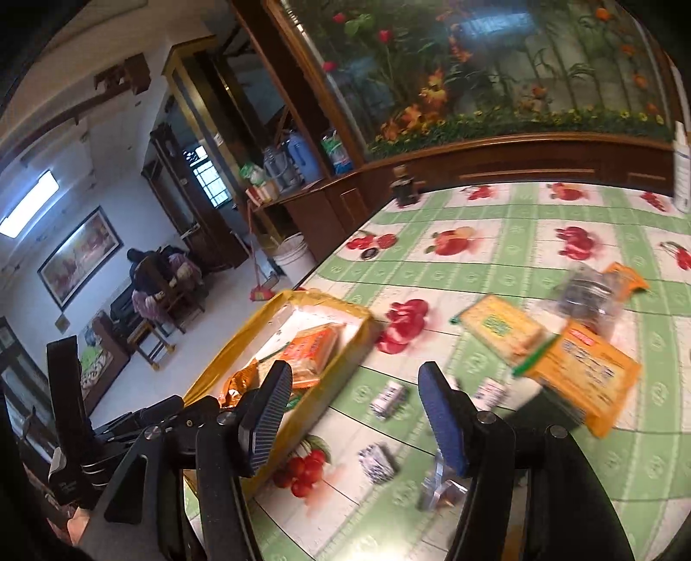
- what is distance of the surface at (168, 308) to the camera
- Depth: 2.637 m.
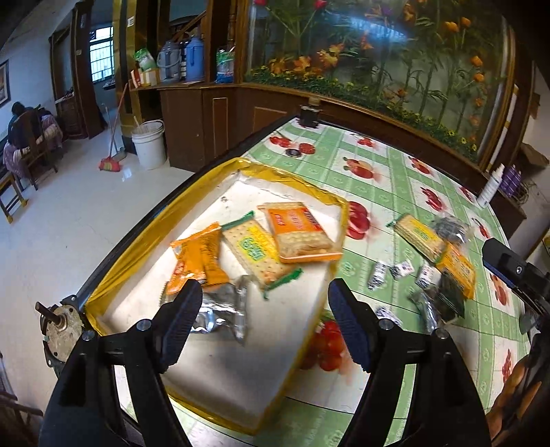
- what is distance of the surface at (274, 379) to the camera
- Depth: 0.153 m.
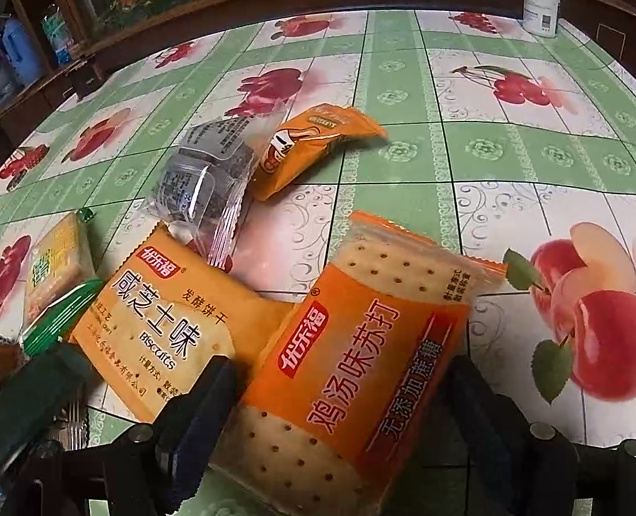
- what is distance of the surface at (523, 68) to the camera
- Depth: 0.247 m.
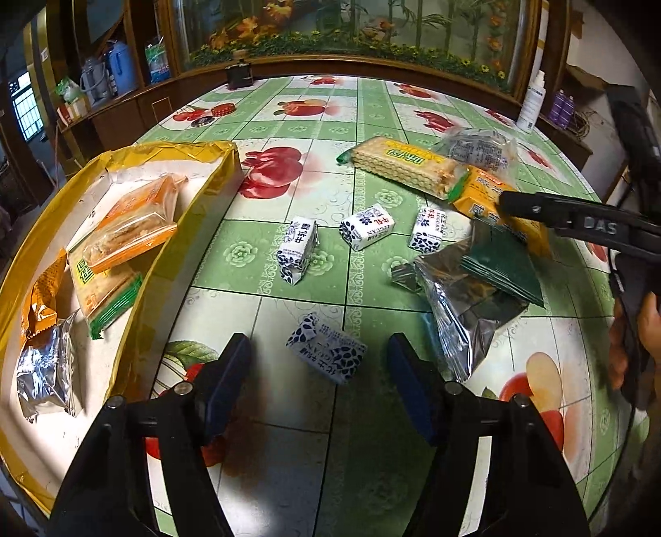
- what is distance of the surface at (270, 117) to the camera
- Depth: 0.297 m.
